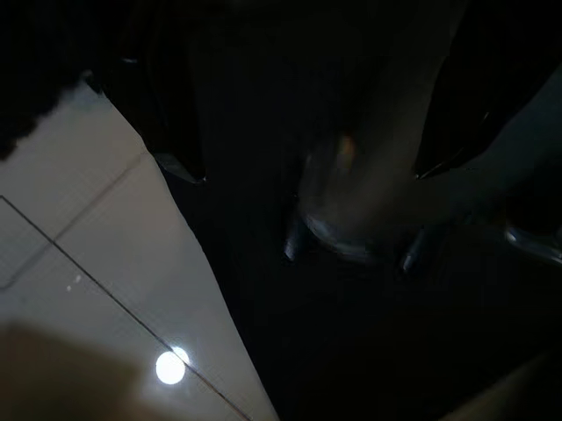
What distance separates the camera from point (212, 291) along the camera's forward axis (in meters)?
0.554

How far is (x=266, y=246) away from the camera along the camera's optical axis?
583mm

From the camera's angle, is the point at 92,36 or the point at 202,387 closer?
the point at 92,36

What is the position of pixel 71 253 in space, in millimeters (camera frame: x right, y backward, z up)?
(-322, -540, -55)

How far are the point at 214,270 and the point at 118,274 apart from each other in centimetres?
14.9

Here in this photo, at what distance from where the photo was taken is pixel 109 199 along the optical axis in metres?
0.562

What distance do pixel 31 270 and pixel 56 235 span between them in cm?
6.3

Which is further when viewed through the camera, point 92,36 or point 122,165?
point 122,165

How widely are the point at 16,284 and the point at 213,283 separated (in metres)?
0.295

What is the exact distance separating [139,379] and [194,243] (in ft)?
0.726

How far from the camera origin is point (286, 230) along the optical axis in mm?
576

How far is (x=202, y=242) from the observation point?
57.5cm

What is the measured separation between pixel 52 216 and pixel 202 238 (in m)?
0.237

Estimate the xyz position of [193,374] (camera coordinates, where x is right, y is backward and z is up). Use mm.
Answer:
(-131, -537, -242)

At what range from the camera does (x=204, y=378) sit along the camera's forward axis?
539 mm

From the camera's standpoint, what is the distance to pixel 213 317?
1.792 ft

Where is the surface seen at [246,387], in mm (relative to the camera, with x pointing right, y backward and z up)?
(-50, -539, -263)

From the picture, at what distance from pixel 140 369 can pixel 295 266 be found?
0.939 ft

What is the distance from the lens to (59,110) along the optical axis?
569 mm

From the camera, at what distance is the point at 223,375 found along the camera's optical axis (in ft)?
1.766
